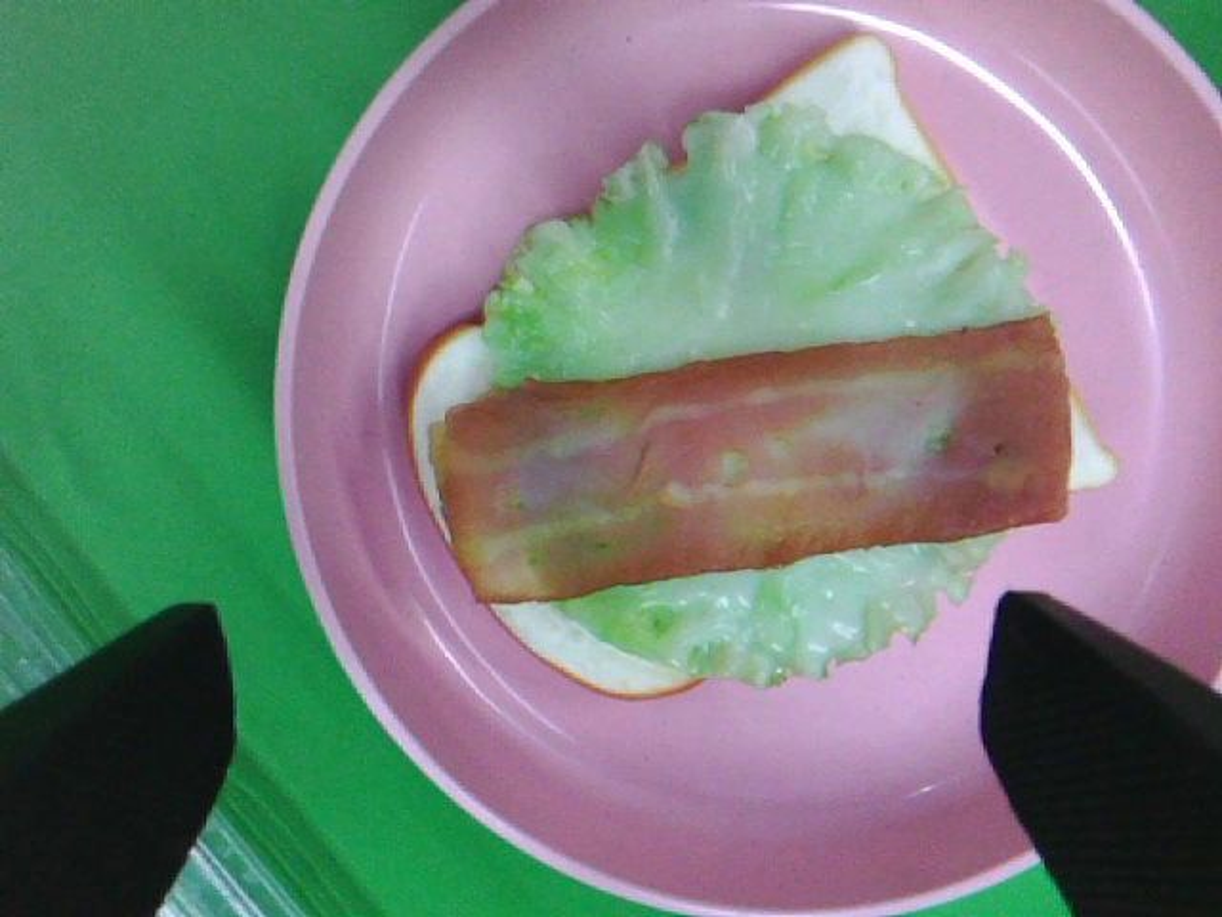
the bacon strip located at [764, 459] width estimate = 4.1 cm
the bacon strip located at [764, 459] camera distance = 18.0 cm
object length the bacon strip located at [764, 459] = 12.4 cm
